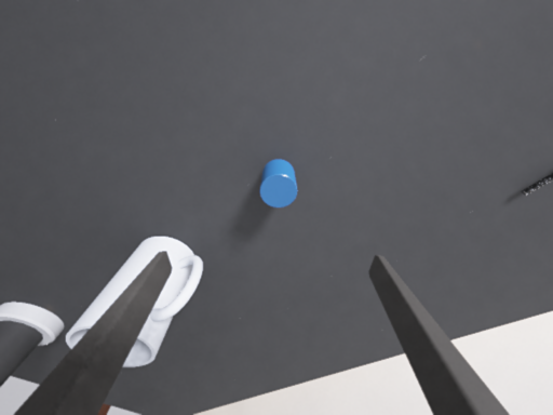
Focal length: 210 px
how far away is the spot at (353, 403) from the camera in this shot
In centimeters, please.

About 44.8 centimeters.

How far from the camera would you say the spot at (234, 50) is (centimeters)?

About 15.1 centimeters.

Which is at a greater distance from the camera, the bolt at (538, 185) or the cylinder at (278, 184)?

The bolt.

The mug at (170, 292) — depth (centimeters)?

About 20.5 centimeters.

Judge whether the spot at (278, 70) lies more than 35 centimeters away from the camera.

Nope.

